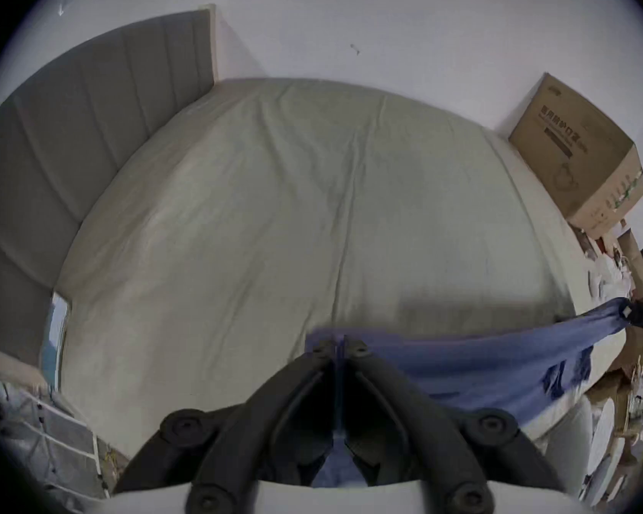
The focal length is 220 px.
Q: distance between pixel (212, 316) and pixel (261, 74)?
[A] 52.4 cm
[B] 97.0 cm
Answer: [B]
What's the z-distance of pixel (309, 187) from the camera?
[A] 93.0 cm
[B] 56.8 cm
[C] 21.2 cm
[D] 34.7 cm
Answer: [D]
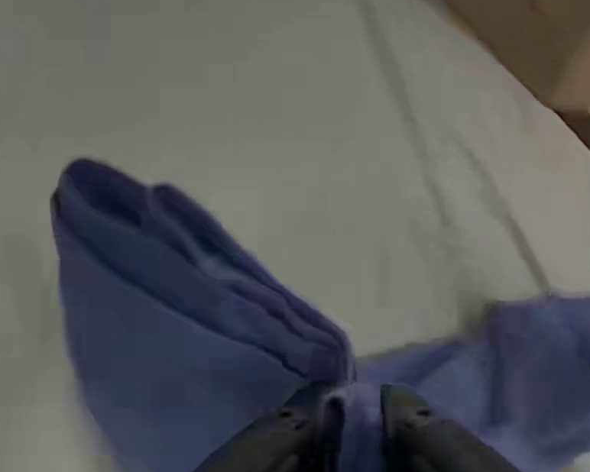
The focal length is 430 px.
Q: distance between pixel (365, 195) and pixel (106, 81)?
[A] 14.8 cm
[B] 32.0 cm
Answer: [B]
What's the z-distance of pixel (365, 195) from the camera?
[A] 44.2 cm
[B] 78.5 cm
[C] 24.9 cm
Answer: [A]
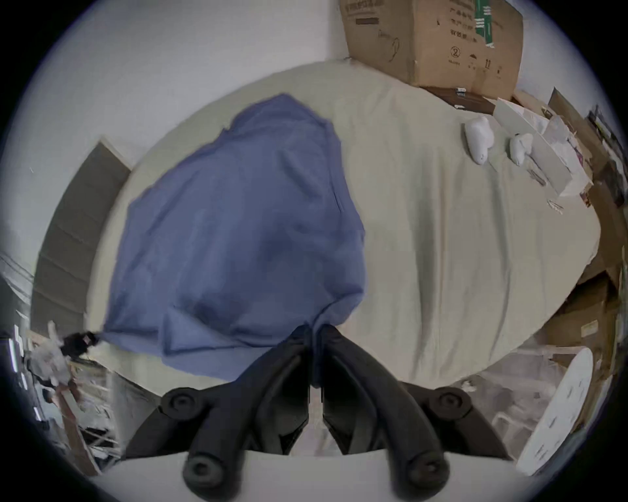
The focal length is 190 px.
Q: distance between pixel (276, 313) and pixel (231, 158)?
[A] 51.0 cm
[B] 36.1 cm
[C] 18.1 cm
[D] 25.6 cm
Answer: [D]
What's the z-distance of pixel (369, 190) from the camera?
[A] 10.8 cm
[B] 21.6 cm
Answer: [B]
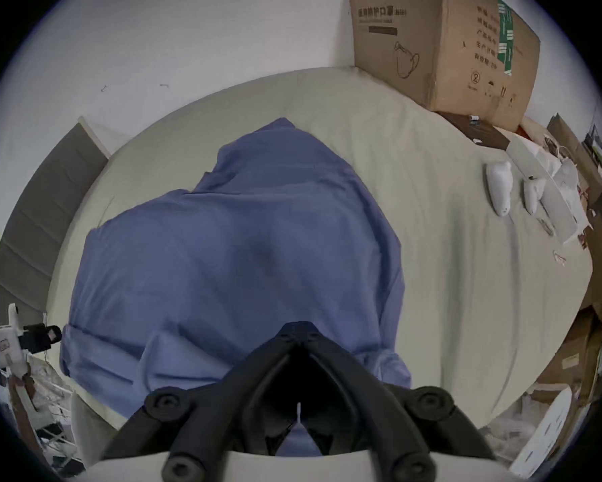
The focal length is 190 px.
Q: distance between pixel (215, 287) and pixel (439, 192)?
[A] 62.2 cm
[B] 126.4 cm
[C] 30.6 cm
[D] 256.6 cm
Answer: [C]
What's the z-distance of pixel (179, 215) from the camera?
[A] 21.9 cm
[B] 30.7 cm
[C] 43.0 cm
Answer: [A]
